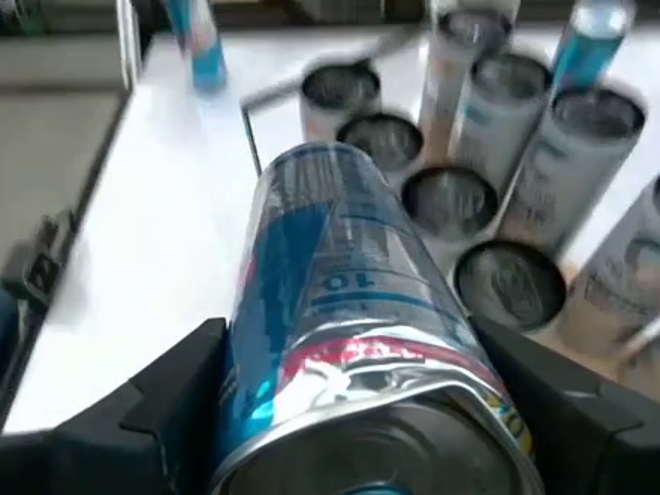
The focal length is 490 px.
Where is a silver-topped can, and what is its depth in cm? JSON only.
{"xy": [593, 121], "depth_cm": 29.7}
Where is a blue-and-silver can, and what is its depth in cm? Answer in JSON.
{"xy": [376, 441], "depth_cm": 6.9}
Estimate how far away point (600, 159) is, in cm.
29.0
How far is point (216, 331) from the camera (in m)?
0.099
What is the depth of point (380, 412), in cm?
6.8
